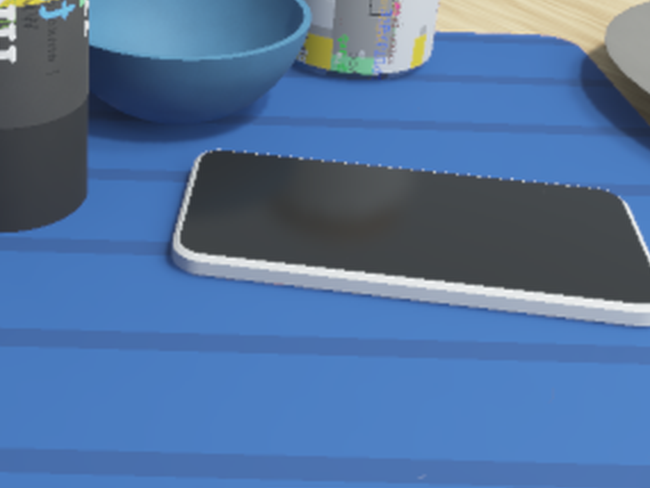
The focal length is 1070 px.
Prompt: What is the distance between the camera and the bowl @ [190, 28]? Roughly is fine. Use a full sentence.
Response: The camera depth at the bowl @ [190, 28] is 0.48 m.

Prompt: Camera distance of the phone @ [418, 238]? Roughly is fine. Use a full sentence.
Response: In camera coordinates, the phone @ [418, 238] has a depth of 0.37 m.

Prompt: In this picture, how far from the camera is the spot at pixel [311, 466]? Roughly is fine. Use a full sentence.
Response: The camera is separated from the spot at pixel [311, 466] by 0.28 m.

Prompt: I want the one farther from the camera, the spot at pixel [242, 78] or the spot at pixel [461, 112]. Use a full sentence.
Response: Of the spot at pixel [242, 78] and the spot at pixel [461, 112], the more distant from the viewpoint is the spot at pixel [461, 112].

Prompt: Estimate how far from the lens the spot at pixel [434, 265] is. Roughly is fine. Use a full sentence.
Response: From where the picture was taken, the spot at pixel [434, 265] is about 0.35 m away.

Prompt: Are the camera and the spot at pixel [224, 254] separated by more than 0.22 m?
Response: Yes.

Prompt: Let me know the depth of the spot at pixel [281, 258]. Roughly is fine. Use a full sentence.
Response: Seen from the camera, the spot at pixel [281, 258] lies at a depth of 0.35 m.

